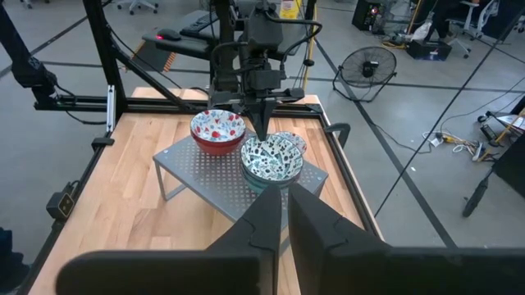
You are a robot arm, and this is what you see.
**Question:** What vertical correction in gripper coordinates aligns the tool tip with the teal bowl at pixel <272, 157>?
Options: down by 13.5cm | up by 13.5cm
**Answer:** down by 13.5cm

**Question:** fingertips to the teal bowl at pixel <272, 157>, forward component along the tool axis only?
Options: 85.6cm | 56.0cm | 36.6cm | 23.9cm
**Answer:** 36.6cm

